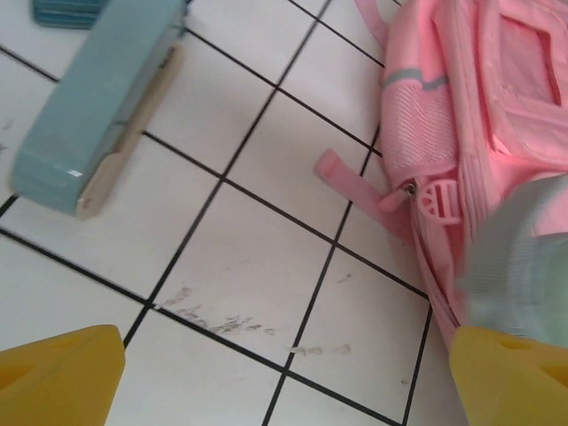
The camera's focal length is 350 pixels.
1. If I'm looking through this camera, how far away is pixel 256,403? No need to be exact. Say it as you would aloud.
two hundred twenty-one millimetres
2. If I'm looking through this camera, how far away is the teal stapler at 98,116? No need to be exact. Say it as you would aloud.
one hundred eighty-four millimetres
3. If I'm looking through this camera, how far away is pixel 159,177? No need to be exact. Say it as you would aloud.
two hundred forty-one millimetres
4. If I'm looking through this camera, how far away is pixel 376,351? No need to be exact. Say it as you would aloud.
two hundred sixty-one millimetres
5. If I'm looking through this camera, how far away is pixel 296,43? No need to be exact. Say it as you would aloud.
three hundred twenty-two millimetres
